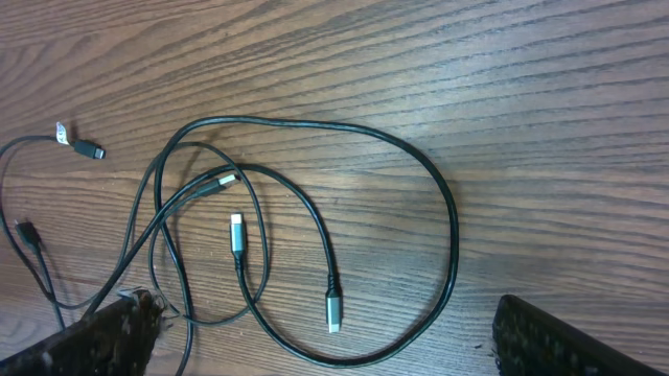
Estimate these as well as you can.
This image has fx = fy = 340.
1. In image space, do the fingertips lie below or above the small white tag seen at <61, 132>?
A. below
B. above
A
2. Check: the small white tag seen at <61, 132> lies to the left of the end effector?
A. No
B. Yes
B
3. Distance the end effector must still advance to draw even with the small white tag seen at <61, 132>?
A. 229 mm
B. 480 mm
A
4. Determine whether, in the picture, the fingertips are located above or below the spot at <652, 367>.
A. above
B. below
A
